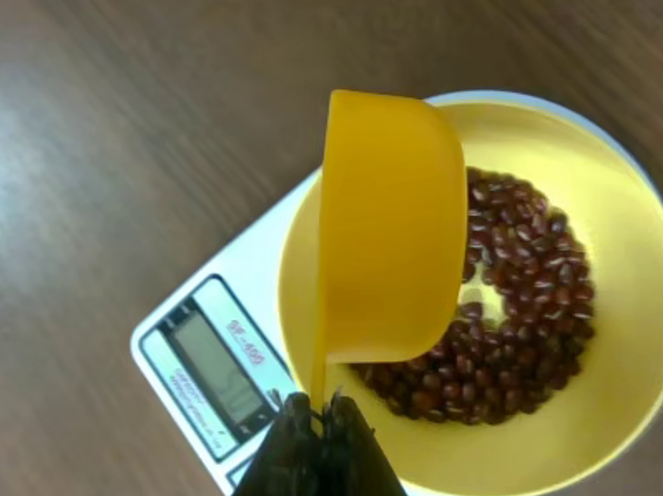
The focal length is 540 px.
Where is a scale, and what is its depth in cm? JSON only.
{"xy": [208, 347], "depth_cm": 24.3}
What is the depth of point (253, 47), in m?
0.275
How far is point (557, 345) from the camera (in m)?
0.188
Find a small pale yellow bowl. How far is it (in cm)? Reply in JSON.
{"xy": [510, 460], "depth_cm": 16.5}
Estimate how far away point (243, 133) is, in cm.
27.1
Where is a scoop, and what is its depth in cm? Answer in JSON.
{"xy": [392, 170], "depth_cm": 10.5}
